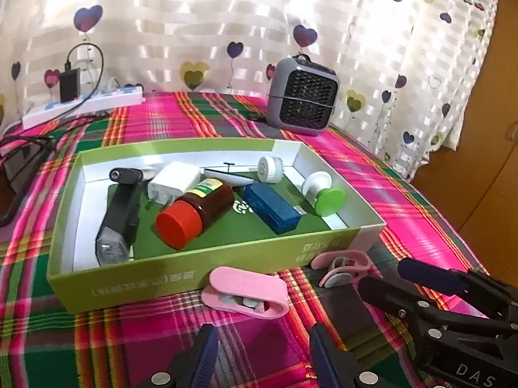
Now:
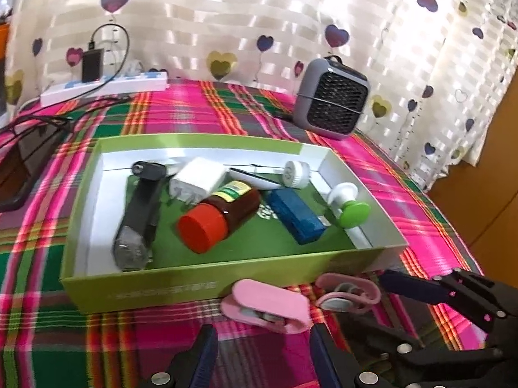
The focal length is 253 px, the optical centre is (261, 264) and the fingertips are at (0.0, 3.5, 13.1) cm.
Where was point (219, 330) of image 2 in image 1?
[202, 320]
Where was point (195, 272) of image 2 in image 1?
[172, 261]
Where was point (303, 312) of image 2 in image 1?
[282, 294]
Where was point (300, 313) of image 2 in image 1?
[279, 295]
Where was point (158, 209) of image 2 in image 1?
[137, 211]
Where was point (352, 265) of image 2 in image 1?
[329, 246]
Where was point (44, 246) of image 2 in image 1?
[33, 256]
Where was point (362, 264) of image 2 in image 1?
[340, 245]
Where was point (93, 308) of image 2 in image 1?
[79, 305]
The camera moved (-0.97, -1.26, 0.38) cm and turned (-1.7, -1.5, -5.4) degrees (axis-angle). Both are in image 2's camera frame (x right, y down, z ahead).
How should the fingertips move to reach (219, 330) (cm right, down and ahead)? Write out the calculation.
Match in image 1: (202, 320)
Lens distortion: small
Without the rotation = (202, 320) rotated by (1.7, 1.5, 5.4) degrees = (205, 306)
Parallax in y = 306 - 330 = -24 px
Pixels from centre = 306 - 264 = 42 px
Depth = (focal length × move down - pixels from centre × move ahead) / parallax = (253 × (-1.26) - 42 × 0.38) / (-24) = (-318.78 - 15.96) / (-24) = -334.74 / (-24) = 13.9 cm
Right of the camera ≈ -2.4 cm
Down from the camera ≈ 3.8 cm
Offset = (right, down, depth) - fingertips = (-2.4, 3.8, 13.9) - (0.0, 3.5, 13.1) = (-2.4, 0.3, 0.8) cm
If I closed now, would that point be between the fingertips? maybe
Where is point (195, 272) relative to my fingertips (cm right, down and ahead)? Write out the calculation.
Match in image 1: (172, 261)
Lens distortion: small
Without the rotation = (172, 261) rotated by (1.7, 1.5, 5.4) degrees = (180, 246)
Parallax in y = 246 - 272 = -26 px
Pixels from centre = 246 - 264 = -18 px
Depth = (focal length × move down - pixels from centre × move ahead) / parallax = (253 × (-1.26) - (-18) × 0.38) / (-26) = (-318.78 - (-6.84)) / (-26) = -311.94 / (-26) = 12.0 cm
Right of the camera = (x - centre x) × depth / focal length = (195 - 261) × 12.0 / 253 = -3.1 cm
Down from the camera = (y - centre y) × depth / focal length = (272 - 264) × 12.0 / 253 = 0.4 cm
Offset = (right, down, depth) - fingertips = (-3.1, 0.4, 12.0) - (0.0, 3.5, 13.1) = (-3.1, -3.1, -1.1) cm
If I closed now, would that point be between the fingertips? no
